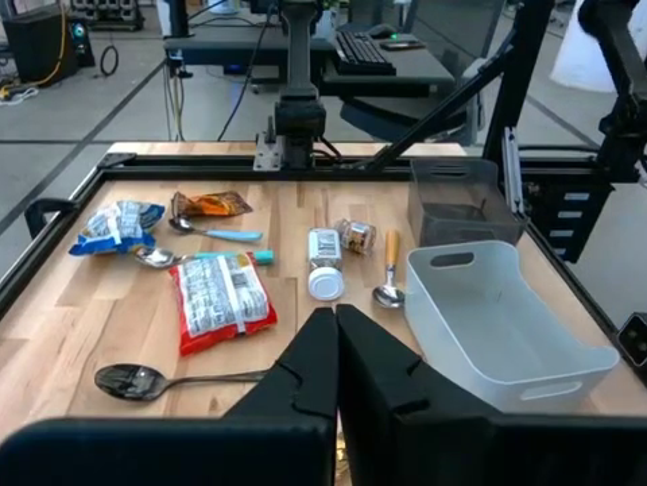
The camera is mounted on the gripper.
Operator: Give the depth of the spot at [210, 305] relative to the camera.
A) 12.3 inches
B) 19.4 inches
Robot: B)
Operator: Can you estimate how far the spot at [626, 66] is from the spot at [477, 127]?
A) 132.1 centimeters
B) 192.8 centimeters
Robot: A)
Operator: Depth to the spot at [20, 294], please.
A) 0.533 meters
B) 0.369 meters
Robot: A)
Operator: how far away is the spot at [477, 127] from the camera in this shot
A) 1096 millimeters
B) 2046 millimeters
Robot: B)
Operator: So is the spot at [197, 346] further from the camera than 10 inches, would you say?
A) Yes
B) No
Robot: A)
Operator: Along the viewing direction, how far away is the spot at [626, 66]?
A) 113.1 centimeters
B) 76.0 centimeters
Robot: B)
